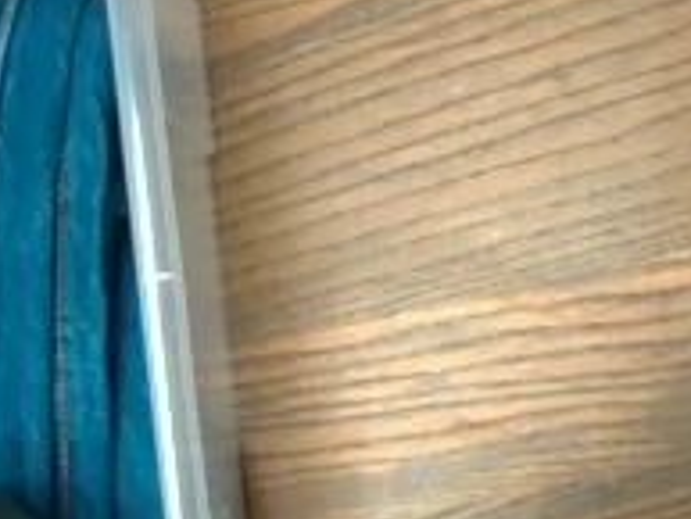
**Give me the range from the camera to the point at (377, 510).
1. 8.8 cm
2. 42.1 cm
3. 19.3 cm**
2. 42.1 cm

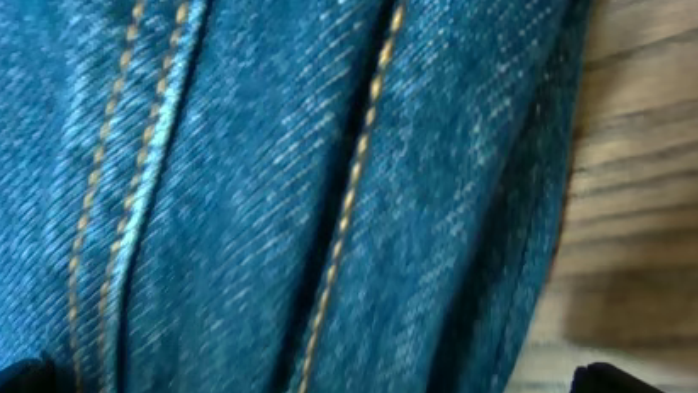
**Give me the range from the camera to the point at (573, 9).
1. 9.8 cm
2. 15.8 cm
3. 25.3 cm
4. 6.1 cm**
1. 9.8 cm

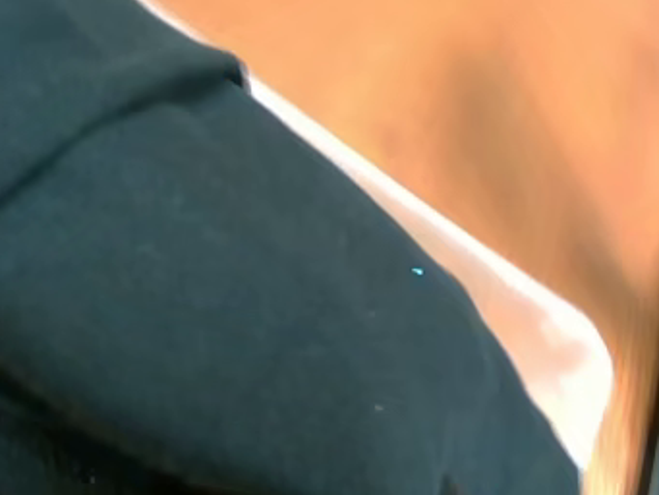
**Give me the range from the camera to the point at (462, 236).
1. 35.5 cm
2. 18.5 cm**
1. 35.5 cm

